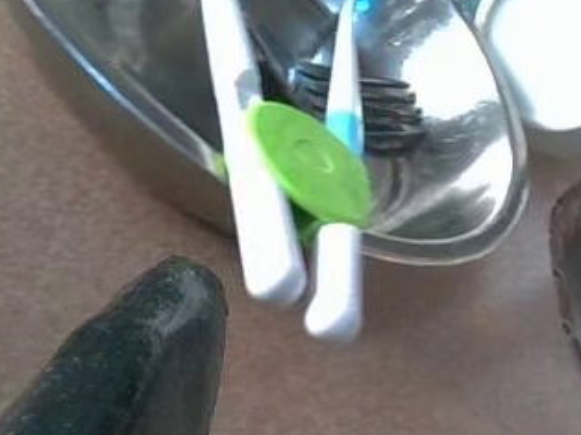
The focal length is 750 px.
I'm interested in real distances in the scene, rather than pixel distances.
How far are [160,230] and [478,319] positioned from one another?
0.302ft

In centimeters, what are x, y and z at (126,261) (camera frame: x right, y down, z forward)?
(-2.9, 0.8, 13.5)

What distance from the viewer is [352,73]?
166 mm

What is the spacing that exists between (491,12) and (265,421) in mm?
163

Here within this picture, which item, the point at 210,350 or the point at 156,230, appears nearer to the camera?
the point at 210,350

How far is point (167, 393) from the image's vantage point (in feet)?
0.247

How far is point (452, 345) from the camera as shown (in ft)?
0.588

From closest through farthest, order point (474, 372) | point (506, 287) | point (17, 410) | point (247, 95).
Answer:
point (17, 410)
point (247, 95)
point (474, 372)
point (506, 287)

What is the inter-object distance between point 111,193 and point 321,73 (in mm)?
72

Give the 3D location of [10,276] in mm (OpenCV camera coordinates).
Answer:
(-43, 9, 121)

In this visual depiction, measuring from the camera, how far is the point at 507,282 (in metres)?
0.212

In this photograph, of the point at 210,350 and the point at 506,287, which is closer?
the point at 210,350

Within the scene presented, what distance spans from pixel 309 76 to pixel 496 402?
0.306ft

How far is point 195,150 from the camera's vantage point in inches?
4.81

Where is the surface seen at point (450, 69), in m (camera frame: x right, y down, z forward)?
(0.045, -0.041, 0.208)

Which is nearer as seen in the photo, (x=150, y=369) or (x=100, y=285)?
(x=150, y=369)

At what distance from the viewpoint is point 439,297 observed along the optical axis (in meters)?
0.188

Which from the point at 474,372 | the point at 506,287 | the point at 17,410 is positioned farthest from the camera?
the point at 506,287

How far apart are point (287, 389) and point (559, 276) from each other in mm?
129

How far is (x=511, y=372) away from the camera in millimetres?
187

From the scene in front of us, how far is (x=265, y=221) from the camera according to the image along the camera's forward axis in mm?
103

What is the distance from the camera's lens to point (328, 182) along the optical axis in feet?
0.394
